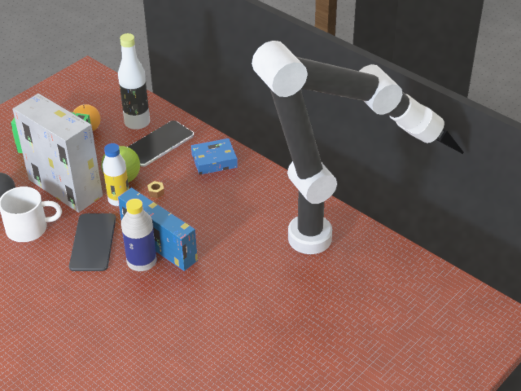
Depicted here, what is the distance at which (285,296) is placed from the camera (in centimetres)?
186.0

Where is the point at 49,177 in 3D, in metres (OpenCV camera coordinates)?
(-0.444, -0.039, 2.040)

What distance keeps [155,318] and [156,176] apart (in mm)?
406

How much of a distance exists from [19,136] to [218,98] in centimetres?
66.0

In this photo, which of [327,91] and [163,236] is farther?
[163,236]

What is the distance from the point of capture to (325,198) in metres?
1.856

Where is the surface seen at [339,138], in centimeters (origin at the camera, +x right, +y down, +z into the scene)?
(18.7, -13.5, 228.8)

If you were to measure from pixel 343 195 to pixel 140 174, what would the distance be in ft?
1.777

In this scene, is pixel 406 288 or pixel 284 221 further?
pixel 284 221

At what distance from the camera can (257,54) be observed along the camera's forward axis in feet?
5.393

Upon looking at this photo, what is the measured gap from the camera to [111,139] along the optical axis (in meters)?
2.216

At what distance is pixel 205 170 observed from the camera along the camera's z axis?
6.951 ft

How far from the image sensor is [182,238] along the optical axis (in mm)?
1853

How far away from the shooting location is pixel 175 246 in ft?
6.175

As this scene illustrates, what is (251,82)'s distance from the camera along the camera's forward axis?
240.9 cm

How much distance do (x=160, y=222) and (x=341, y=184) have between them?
24.95 inches
